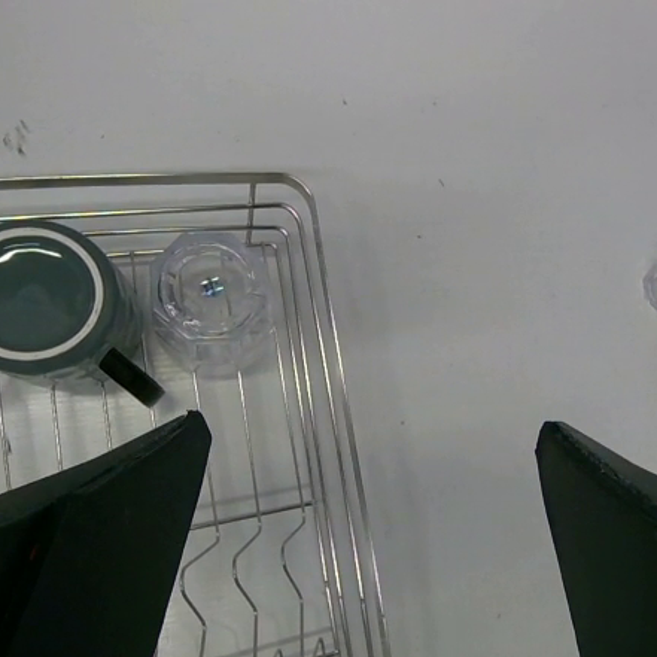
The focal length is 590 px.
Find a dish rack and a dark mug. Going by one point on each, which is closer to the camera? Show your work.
Dish rack: pixel (274, 624), depth ≈ 42.5 cm
Dark mug: pixel (36, 304), depth ≈ 30.0 cm
Depths: 30.0 < 42.5
Closer to the camera: dark mug
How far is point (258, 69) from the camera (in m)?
0.465
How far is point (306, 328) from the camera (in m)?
0.457
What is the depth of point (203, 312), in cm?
32.7
